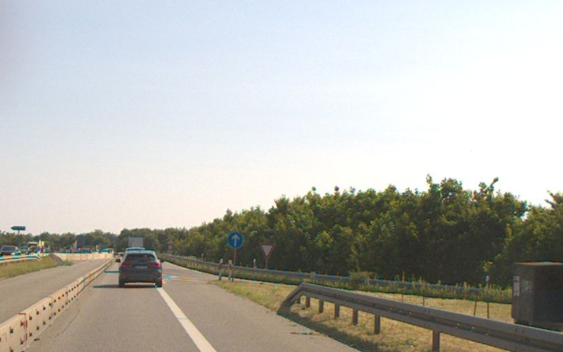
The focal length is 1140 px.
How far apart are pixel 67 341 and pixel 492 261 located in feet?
158

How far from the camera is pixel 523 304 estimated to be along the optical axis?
24.6 meters

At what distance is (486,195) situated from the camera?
66506 millimetres

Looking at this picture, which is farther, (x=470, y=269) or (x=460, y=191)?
(x=460, y=191)

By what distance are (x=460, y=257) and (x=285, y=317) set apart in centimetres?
4176

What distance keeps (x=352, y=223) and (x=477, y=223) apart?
1576 centimetres

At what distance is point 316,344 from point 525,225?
4189 centimetres

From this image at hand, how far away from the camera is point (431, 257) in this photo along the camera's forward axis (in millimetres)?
70299

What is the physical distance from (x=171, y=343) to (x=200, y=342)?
59 centimetres

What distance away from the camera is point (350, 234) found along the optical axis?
245ft

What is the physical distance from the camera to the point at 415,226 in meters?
67.9

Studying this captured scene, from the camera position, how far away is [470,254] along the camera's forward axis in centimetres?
6329

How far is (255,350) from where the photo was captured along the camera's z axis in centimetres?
1743

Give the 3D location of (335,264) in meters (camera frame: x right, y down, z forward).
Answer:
(3.46, 5.49, 74.59)

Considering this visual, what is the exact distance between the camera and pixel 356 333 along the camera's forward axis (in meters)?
20.7

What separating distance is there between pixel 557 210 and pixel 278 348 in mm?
45396

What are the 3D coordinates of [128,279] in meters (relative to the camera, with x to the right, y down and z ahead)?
(-6.05, 3.89, 44.86)

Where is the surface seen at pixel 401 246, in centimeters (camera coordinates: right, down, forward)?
(696, 391, 6749)

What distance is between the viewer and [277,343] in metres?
18.9
